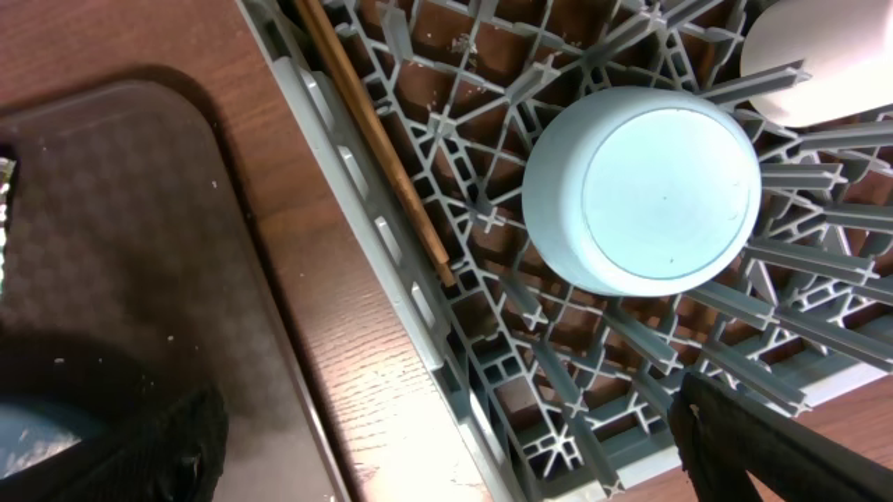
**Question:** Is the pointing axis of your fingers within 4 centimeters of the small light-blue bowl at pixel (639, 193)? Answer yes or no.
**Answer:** No

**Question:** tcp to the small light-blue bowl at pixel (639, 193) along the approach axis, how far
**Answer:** 133 millimeters

